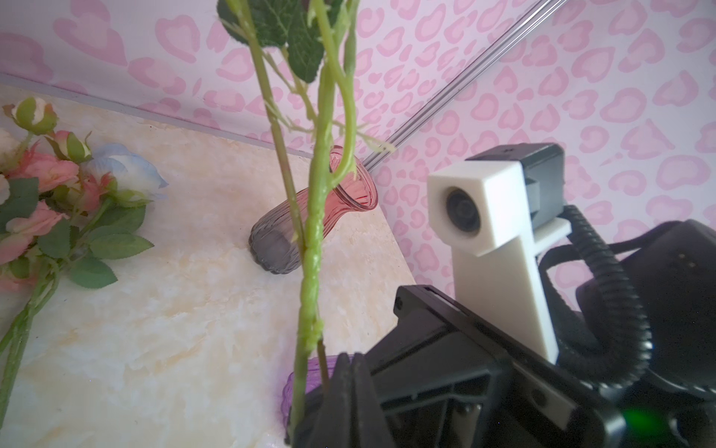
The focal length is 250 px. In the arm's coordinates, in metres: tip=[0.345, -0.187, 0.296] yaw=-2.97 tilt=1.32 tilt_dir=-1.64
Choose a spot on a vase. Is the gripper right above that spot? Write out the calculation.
Vase: pixel (354, 196)
Going straight down, the gripper lands at: (141, 438)
Offset right in the picture ≈ 0.092 m
Offset up in the picture ≈ 0.232 m
Picture right, in the arm's axes = (cos(yaw), sin(yaw)) = (cos(-2.97), sin(-2.97)) = (-0.985, -0.171)
Picture up, in the arm's axes = (-sin(yaw), cos(yaw)) = (0.171, -0.985)
Move = offset right × picture right + offset up × picture up = 0.092 × (-0.985, -0.171) + 0.232 × (0.171, -0.985) = (-0.051, -0.244) m
New position = tip + move = (0.345, -0.187) + (-0.051, -0.244) = (0.294, -0.431) m
Distance to move = √((-0.051)² + (-0.244)²) = 0.249 m
Lined up (within 0.02 m)? 0.249 ≥ 0.02, so no
